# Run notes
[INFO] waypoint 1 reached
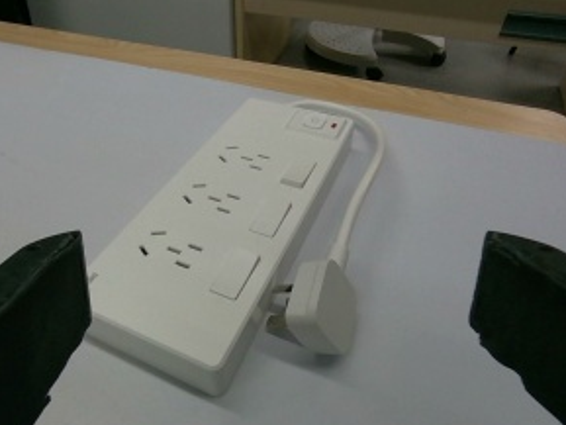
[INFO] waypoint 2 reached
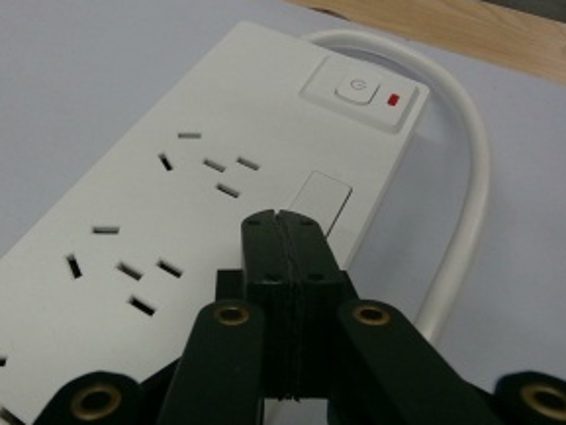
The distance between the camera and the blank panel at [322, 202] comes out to 133 mm.
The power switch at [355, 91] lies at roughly 161 mm from the camera.
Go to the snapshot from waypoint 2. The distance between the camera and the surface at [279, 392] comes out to 79 mm.
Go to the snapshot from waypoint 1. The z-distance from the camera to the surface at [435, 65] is 1979 mm.
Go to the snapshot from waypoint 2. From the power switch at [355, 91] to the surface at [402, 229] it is 54 mm.
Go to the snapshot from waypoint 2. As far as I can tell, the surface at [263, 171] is 138 mm from the camera.
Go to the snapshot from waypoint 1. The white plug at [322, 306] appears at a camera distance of 187 mm.
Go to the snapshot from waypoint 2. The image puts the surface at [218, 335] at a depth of 65 mm.
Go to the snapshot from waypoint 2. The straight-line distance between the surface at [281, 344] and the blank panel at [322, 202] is 63 mm.
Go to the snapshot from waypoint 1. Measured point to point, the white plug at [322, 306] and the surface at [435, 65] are 2031 mm apart.
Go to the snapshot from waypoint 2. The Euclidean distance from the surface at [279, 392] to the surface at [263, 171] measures 75 mm.
